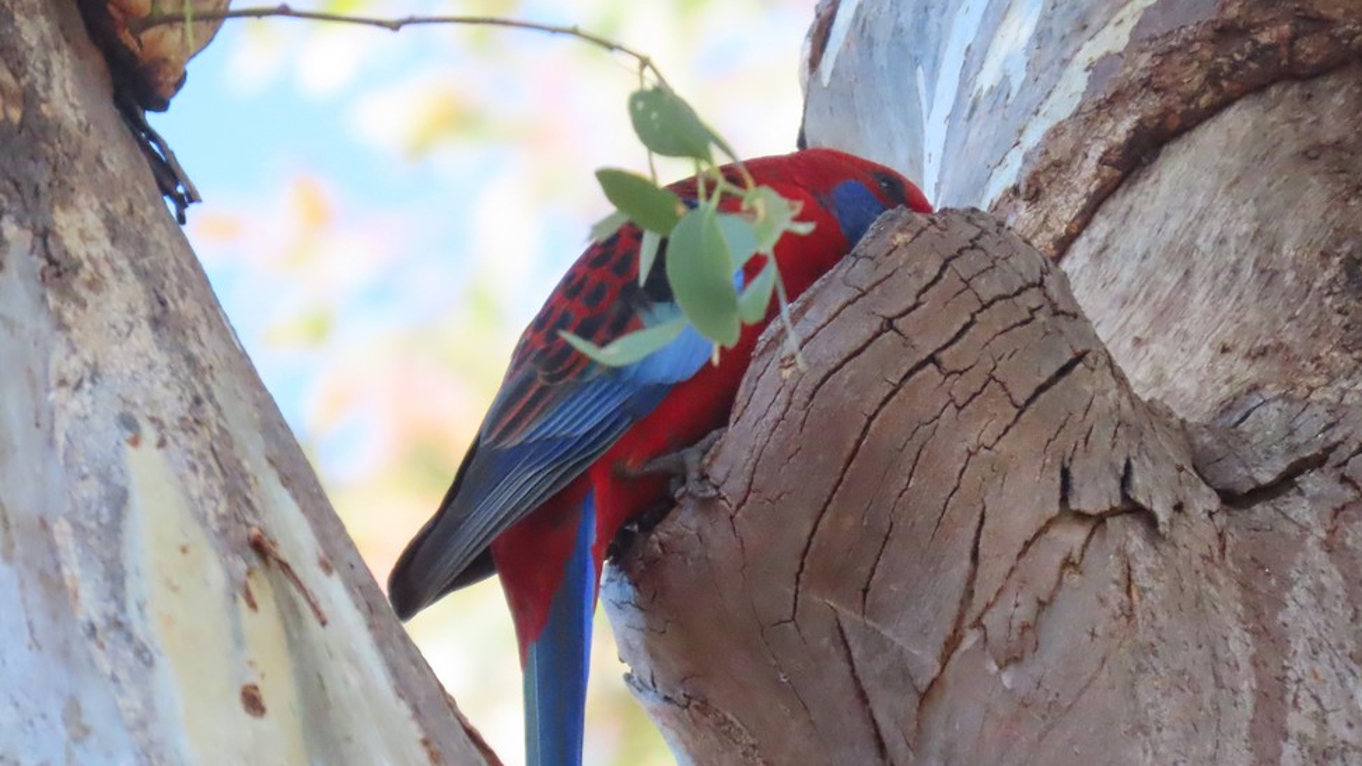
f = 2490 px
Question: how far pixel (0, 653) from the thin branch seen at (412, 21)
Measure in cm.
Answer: 27.1 cm

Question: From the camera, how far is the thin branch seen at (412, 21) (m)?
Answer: 0.911 m

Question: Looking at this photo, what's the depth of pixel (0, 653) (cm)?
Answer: 81.5 cm

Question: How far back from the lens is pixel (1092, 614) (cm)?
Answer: 98.3 cm

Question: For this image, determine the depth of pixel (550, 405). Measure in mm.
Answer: 1299 mm

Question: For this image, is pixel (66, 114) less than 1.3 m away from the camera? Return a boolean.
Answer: true

